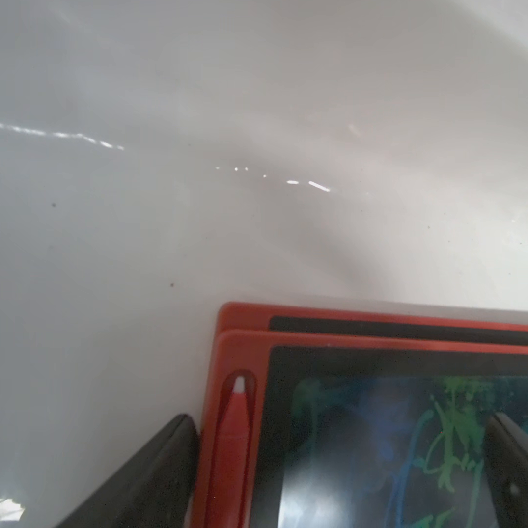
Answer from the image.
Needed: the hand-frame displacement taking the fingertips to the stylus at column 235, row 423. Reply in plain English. 21 mm left, 3 mm up and 1 mm back to reach the stylus at column 235, row 423.
